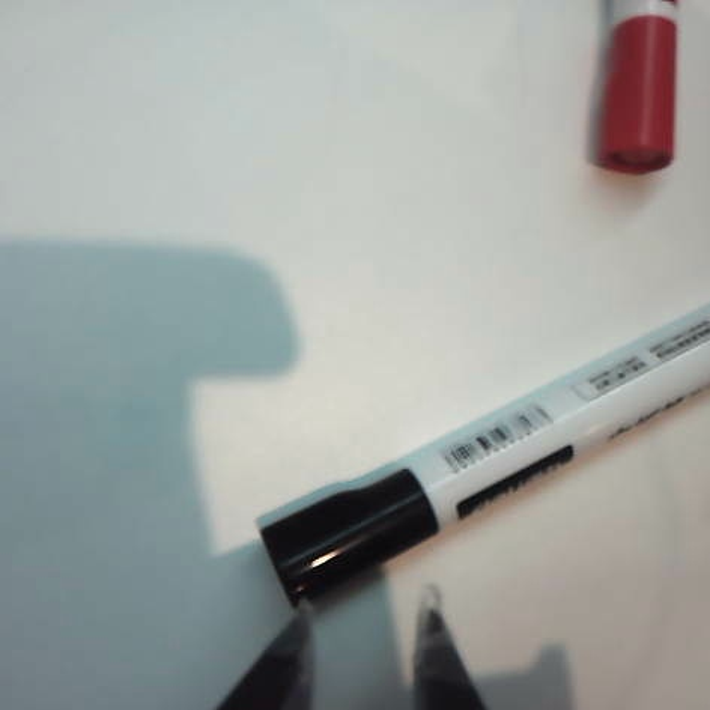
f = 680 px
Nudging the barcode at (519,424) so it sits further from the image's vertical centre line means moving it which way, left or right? Right
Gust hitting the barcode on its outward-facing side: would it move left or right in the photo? Left
